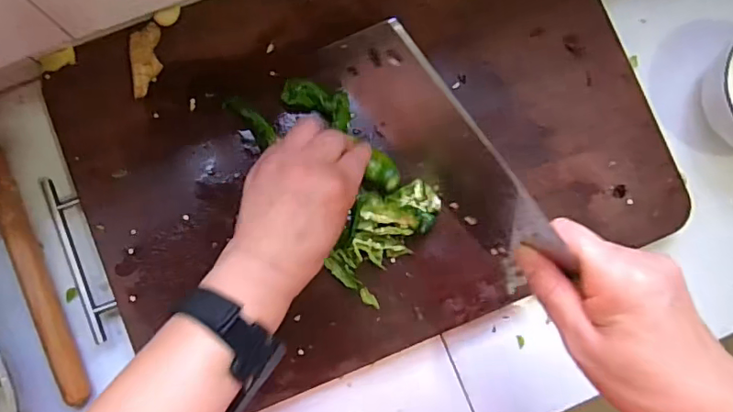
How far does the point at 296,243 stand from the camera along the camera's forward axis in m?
0.344

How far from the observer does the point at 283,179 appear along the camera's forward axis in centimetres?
34.5

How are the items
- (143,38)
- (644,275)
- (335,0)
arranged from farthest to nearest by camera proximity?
(335,0)
(143,38)
(644,275)

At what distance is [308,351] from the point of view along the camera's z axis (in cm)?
43.5

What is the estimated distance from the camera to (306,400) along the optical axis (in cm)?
46.1

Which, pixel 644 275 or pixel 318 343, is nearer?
pixel 644 275

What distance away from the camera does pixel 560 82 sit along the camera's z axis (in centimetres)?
47.7

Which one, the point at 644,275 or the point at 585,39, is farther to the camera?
the point at 585,39

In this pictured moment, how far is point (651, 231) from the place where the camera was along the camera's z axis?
48.2 centimetres

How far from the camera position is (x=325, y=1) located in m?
0.459

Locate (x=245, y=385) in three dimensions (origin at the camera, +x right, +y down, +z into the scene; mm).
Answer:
(-76, 111, 319)

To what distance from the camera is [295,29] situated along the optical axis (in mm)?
451

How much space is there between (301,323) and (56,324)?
213 millimetres

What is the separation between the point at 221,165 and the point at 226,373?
0.640 feet

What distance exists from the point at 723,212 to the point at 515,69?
25.5 centimetres

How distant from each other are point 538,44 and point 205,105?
304 millimetres

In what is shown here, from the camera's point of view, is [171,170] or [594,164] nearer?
[171,170]

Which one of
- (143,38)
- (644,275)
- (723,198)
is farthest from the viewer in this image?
(723,198)

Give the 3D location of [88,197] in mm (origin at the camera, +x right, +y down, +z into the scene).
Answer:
(-239, -7, 421)

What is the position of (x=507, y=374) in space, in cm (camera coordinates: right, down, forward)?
(12.6, 15.3, 48.9)

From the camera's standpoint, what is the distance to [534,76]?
18.66 inches

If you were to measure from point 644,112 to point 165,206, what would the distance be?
43.5 centimetres

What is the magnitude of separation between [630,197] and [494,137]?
0.131 metres
